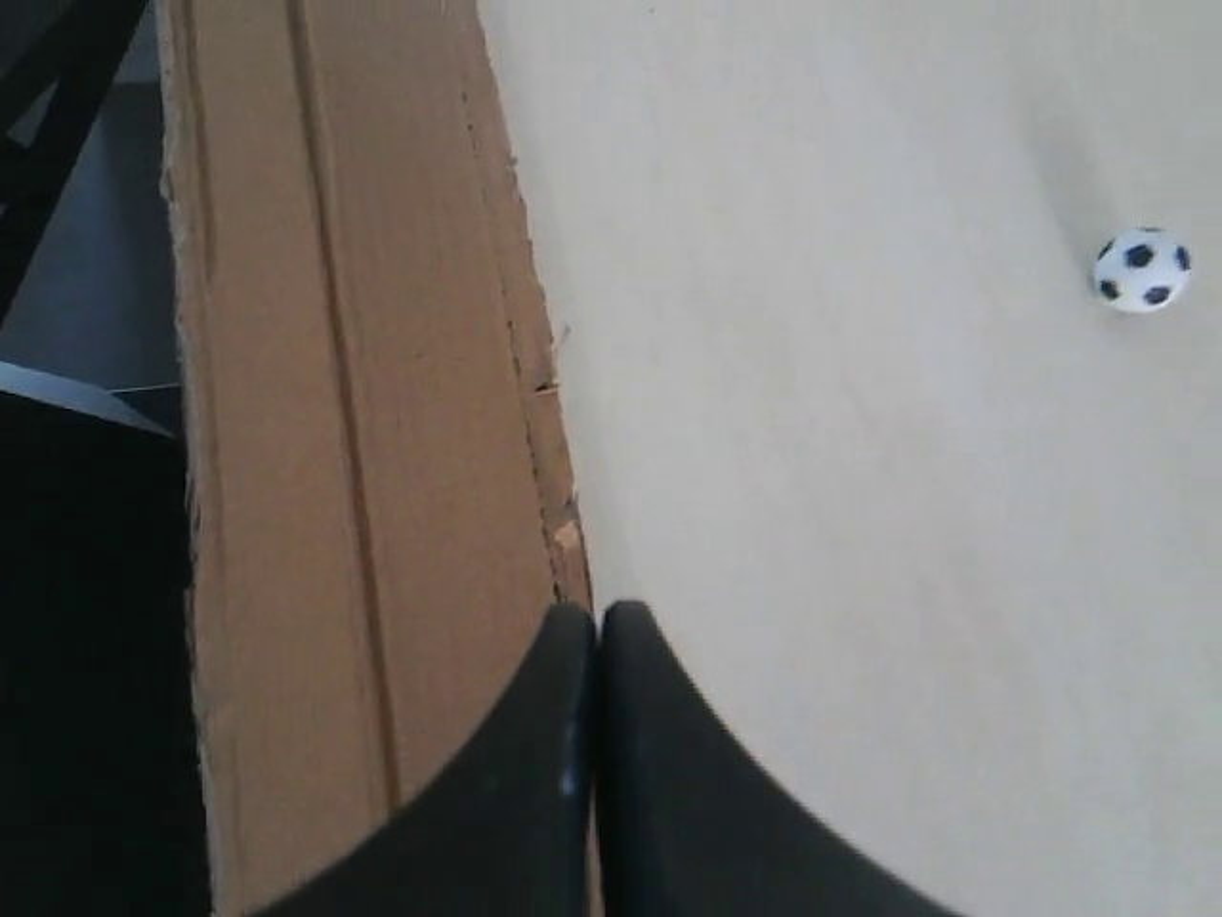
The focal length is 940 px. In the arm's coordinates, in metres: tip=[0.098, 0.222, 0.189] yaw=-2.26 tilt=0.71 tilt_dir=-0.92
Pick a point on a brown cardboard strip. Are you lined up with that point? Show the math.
Brown cardboard strip: at (354, 440)
Going straight down, the gripper lands at: (469, 714)
Offset right in the picture ≈ -0.045 m
Offset up in the picture ≈ 0.085 m
Picture right, in the arm's axes = (cos(yaw), sin(yaw)) = (cos(-2.26), sin(-2.26)) = (-0.636, -0.772)
Picture up, in the arm's axes = (-sin(yaw), cos(yaw)) = (0.772, -0.636)
Move = offset right * picture right + offset up * picture up = -0.045 * (-0.636, -0.772) + 0.085 * (0.772, -0.636) = (0.094, -0.019) m
Goal = tip + move = (0.098, 0.222) + (0.094, -0.019) = (0.192, 0.203) m
Length of the move = sqrt(0.094^2 + (-0.019)^2) = 0.096 m
Lined up (within 0.02 m)? 0.096 >= 0.02, so no
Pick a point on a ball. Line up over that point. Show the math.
Ball: at (1144, 268)
Going straight down, the gripper lands at: (469, 714)
Offset right in the picture ≈ 0.290 m
Offset up in the picture ≈ 0.199 m
Picture right, in the arm's axes = (cos(yaw), sin(yaw)) = (cos(-2.26), sin(-2.26)) = (-0.636, -0.772)
Picture up, in the arm's axes = (-sin(yaw), cos(yaw)) = (0.772, -0.636)
Move = offset right * picture right + offset up * picture up = 0.290 * (-0.636, -0.772) + 0.199 * (0.772, -0.636) = (-0.031, -0.350) m
Goal = tip + move = (0.098, 0.222) + (-0.031, -0.350) = (0.067, -0.128) m
Length of the move = sqrt((-0.031)^2 + (-0.350)^2) = 0.351 m
Lined up before moving (within 0.02 m)? 0.351 >= 0.02, so no
